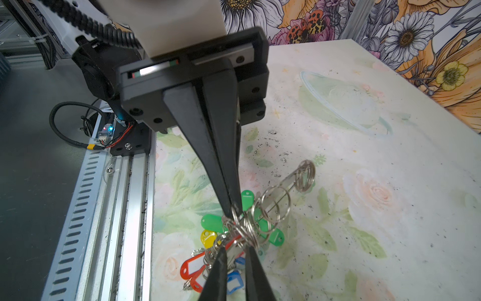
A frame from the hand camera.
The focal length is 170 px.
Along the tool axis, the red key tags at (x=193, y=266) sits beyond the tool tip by 83 millimetres.
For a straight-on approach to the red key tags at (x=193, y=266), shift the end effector 56 millimetres left and 137 millimetres down.
